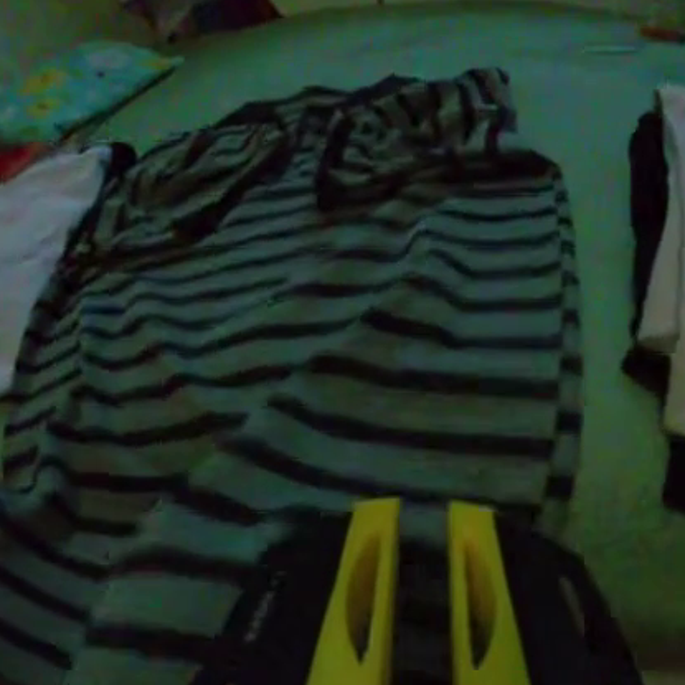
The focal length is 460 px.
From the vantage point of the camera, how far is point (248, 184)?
577 mm

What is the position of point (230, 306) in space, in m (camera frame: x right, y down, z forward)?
(-0.103, -0.037, 0.440)

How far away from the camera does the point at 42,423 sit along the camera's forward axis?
1.427ft

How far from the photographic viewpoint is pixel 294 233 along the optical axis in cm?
49.1

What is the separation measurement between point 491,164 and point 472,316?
20.2 centimetres

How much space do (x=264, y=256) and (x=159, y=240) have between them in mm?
160

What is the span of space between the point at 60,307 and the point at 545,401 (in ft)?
1.849

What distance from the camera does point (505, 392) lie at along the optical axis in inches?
11.21

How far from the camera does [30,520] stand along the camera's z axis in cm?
35.6

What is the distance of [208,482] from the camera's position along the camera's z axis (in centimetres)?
24.3

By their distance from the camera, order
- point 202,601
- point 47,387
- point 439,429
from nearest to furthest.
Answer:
1. point 202,601
2. point 439,429
3. point 47,387

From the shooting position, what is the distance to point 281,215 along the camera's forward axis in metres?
0.519

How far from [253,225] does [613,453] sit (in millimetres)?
425

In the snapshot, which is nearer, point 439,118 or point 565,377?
point 565,377

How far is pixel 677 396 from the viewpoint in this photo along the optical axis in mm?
234

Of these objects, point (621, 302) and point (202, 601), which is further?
point (621, 302)

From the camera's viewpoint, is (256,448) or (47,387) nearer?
(256,448)

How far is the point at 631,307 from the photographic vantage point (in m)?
0.311

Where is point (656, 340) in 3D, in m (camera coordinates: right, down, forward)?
(0.195, -0.015, 0.257)

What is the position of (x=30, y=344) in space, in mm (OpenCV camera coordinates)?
(-380, -29, 522)

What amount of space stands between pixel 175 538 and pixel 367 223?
33.2cm

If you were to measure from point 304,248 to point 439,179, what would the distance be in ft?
0.484

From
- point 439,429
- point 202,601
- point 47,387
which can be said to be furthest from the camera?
point 47,387
